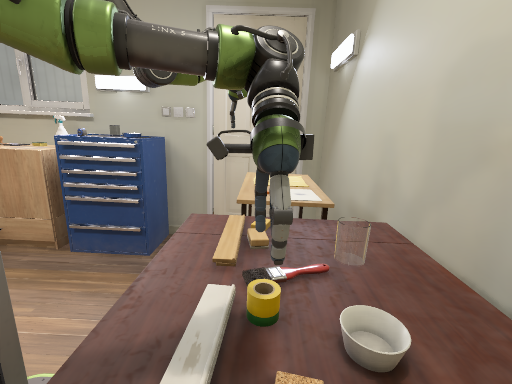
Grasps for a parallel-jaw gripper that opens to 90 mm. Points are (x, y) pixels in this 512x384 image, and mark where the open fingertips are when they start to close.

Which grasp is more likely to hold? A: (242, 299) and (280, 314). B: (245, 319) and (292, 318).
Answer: A

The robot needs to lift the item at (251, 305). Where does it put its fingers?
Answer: [[241, 301], [285, 304]]

